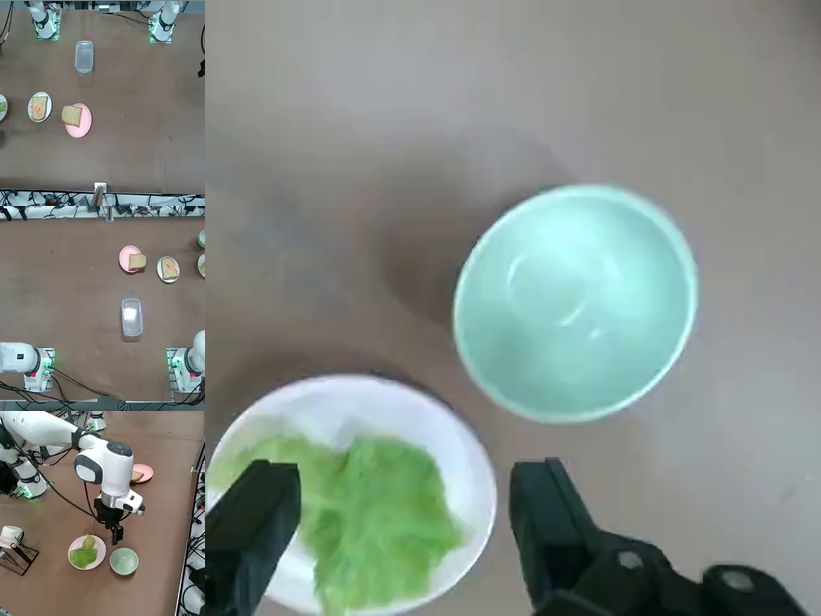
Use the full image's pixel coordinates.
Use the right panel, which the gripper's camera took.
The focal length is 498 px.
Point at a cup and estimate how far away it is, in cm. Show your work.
Pixel: (575, 302)
Opposite edges: (453, 304), (697, 304)
Size in pixels = 697 - 453 = 244 px
Physical size ≈ 12.6 cm
Depth = focal length × physical size / size in pixels = 498 × 12.6 / 244 = 25.7 cm
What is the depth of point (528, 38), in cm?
25.2
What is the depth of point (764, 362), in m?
0.310
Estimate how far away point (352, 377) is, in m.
0.296
